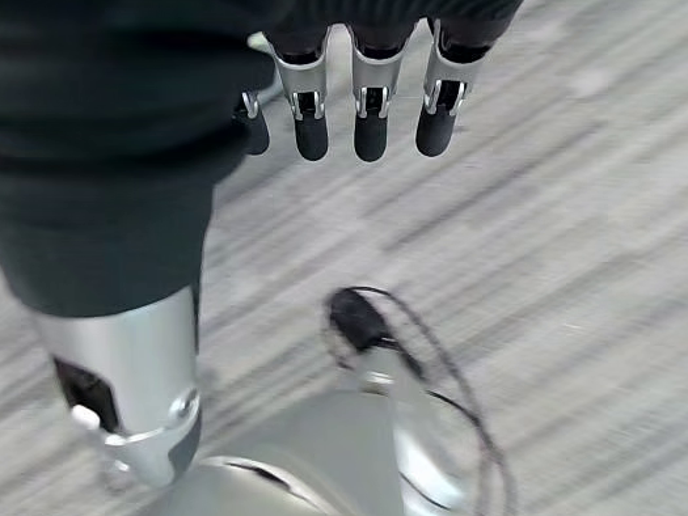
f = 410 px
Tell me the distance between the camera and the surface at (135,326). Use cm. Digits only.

6.5

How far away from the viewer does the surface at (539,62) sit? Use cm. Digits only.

62.0

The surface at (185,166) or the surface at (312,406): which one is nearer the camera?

surface at (185,166)

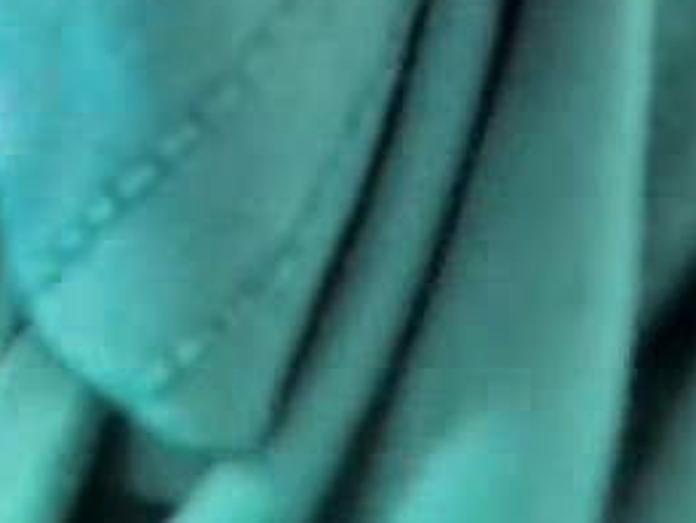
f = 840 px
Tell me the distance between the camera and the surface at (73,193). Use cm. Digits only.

6.0

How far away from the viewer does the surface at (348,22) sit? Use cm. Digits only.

6.3

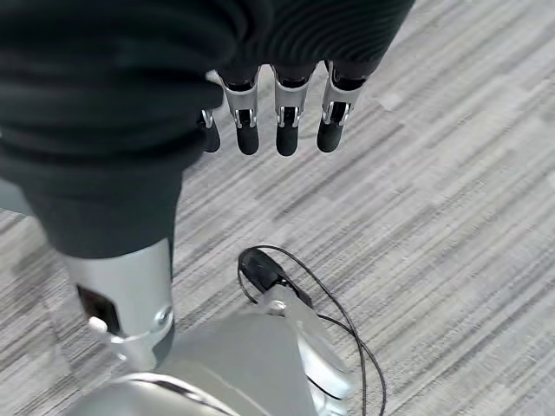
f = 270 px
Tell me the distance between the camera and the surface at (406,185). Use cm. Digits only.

57.7

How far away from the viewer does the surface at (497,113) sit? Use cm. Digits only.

58.3

